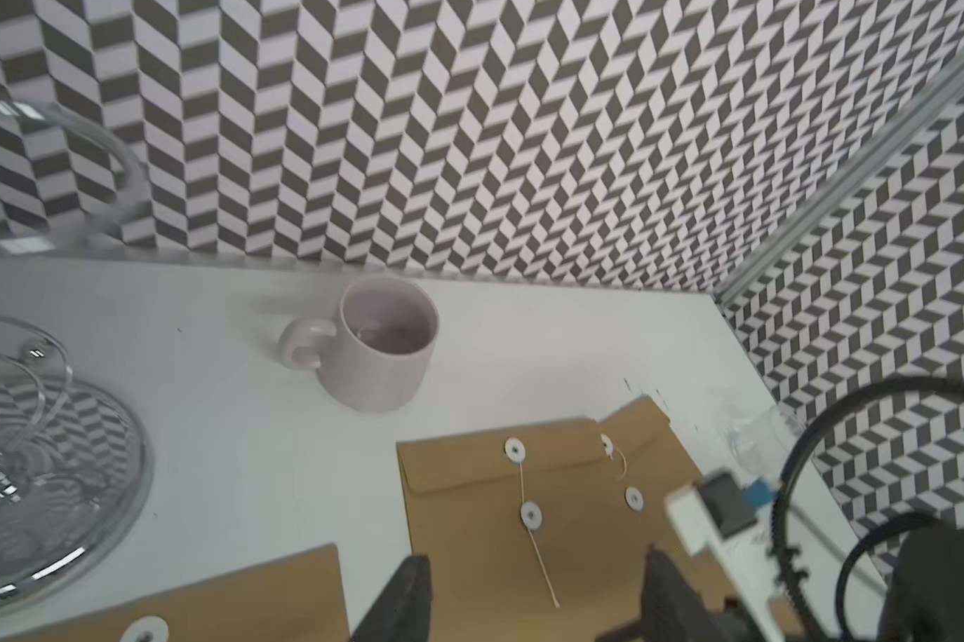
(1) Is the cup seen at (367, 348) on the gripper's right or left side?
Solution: Left, I think.
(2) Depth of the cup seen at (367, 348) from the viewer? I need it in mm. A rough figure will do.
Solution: It's about 404 millimeters away.
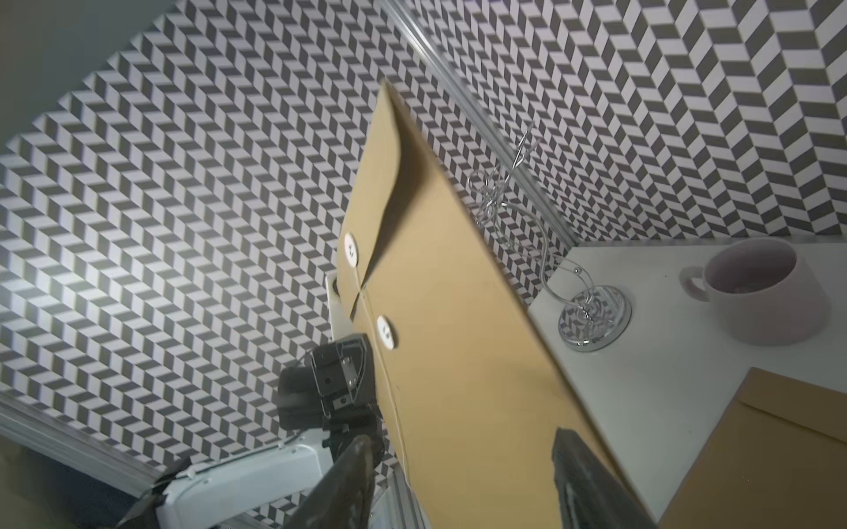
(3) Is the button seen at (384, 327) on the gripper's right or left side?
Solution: Left, I think.
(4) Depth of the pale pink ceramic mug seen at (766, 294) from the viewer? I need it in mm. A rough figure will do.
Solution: It's about 328 millimeters away.
